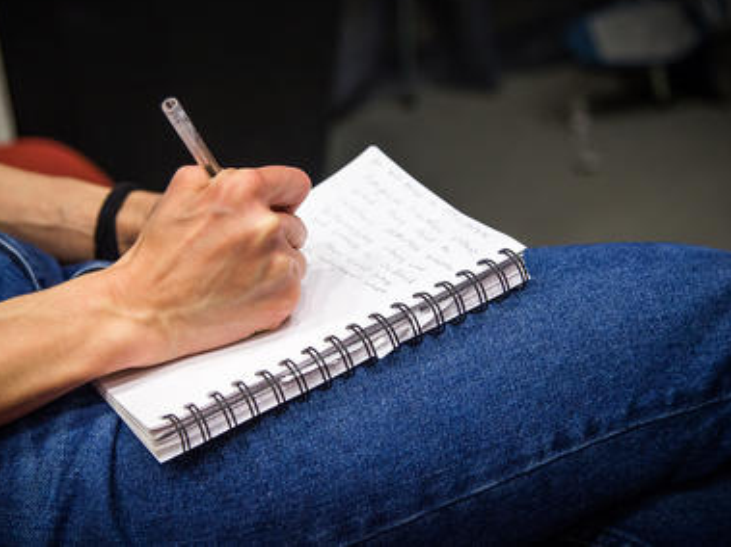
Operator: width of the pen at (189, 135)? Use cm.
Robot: 0.9 cm
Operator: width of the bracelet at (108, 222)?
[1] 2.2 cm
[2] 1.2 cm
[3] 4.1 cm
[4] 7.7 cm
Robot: 2
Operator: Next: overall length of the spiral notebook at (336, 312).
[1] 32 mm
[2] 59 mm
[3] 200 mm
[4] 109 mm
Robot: 3
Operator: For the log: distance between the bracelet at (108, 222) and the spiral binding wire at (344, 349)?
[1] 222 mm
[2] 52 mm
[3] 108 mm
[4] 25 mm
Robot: 1
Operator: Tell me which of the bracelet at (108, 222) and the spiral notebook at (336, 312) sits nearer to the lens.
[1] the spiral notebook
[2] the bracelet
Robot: 1
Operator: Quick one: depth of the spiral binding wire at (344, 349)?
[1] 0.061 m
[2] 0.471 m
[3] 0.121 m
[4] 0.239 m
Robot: 2
